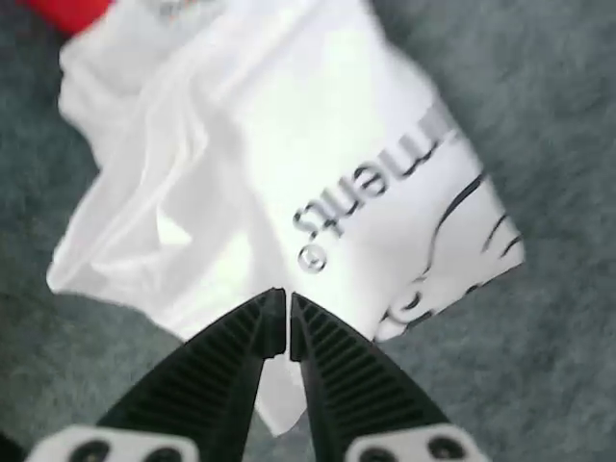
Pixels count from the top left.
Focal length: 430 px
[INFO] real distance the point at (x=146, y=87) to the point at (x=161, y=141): 2 cm
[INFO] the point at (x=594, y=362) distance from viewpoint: 23 cm
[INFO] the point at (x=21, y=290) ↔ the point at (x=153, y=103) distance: 11 cm
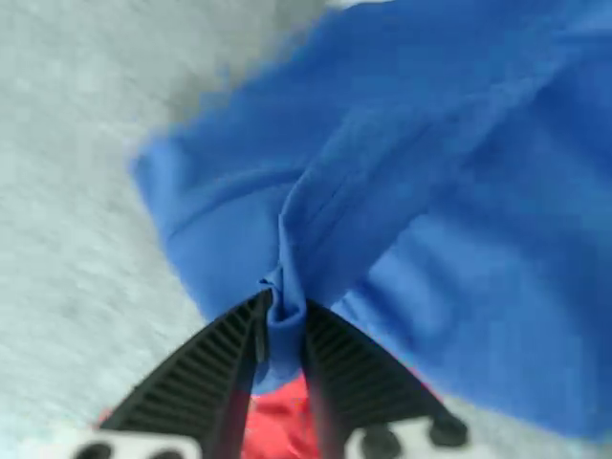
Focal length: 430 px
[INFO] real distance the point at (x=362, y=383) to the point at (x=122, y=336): 21 cm
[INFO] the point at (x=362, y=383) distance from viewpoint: 9 cm
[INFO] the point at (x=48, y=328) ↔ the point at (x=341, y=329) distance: 24 cm
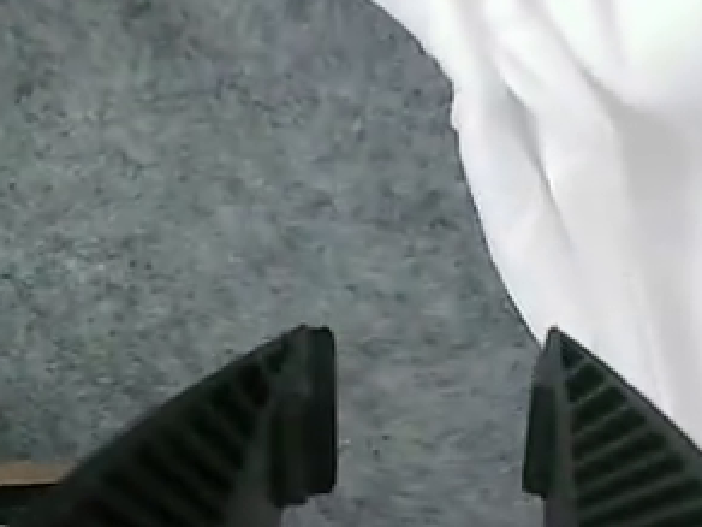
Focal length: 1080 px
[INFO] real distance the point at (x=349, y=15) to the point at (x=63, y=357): 10 cm
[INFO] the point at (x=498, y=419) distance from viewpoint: 23 cm
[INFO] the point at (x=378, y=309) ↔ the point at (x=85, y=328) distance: 6 cm
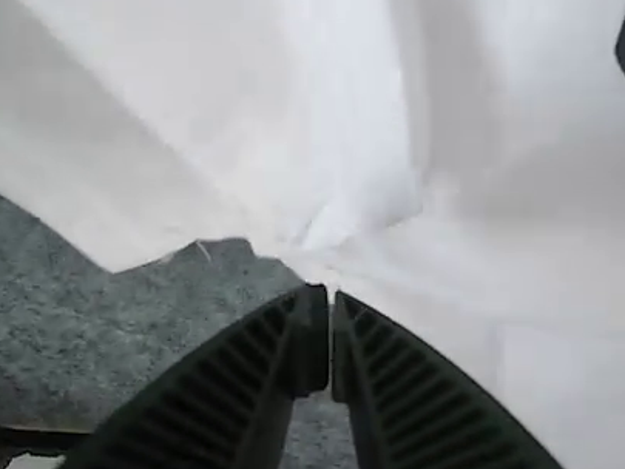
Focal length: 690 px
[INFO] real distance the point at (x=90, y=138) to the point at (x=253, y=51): 5 cm
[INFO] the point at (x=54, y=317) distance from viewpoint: 22 cm
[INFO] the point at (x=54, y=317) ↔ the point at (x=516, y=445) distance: 16 cm
